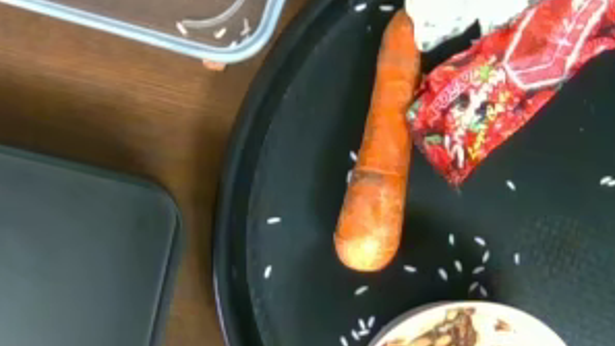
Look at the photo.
What's the depth to the red-and-silver wrapper at (522, 61)? Roughly is fine. It's roughly 334 mm from the lens.
Point to a carrot stick. (373, 185)
